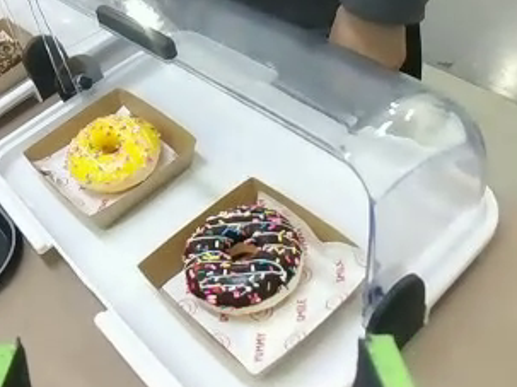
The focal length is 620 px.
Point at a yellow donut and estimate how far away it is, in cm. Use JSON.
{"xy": [116, 150], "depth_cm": 61.0}
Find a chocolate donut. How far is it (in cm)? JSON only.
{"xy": [241, 259], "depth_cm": 45.5}
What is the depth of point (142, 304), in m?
0.49
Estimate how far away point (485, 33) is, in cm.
185.6
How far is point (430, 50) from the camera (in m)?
1.87
